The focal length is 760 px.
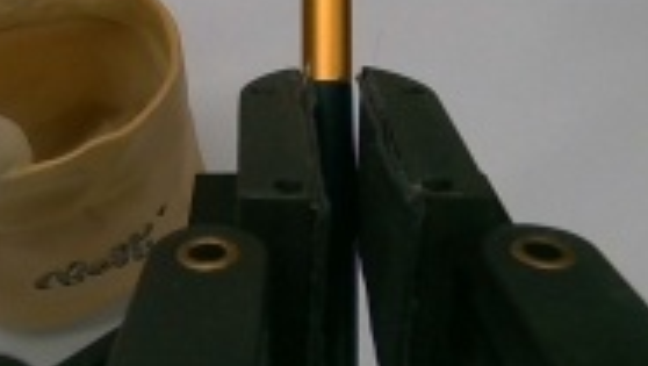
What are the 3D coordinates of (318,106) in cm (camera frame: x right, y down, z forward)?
(-0.1, -1.0, 9.3)

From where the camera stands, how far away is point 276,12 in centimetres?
29.2

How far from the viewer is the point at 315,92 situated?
3.69 inches

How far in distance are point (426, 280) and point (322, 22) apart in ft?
0.115

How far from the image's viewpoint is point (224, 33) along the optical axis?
0.286 meters

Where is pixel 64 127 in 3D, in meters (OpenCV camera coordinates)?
(-0.084, -0.018, 0.238)

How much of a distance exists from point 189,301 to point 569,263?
3.4 centimetres

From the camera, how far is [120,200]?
186mm

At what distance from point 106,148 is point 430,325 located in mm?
109

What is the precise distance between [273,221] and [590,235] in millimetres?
193

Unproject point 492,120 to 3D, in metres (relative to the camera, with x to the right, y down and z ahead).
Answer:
(0.058, -0.022, 0.268)

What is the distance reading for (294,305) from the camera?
0.254ft

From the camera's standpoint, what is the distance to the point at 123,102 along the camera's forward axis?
9.30 inches

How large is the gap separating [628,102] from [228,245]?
0.773 feet

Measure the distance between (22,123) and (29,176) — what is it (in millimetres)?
70

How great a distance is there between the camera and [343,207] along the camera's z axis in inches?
3.56

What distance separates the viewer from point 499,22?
291 mm

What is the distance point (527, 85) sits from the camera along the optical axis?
27.6 centimetres
